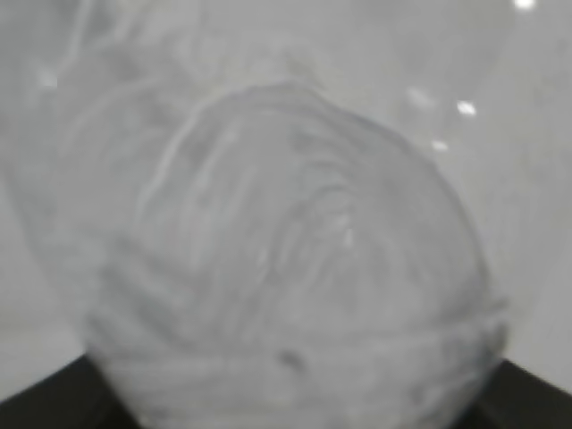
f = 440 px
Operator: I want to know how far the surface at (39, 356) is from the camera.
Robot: 26.7 centimeters.
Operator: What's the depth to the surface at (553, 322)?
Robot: 26.5 centimeters.
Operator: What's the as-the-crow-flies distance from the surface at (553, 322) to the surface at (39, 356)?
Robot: 31.0 centimeters.
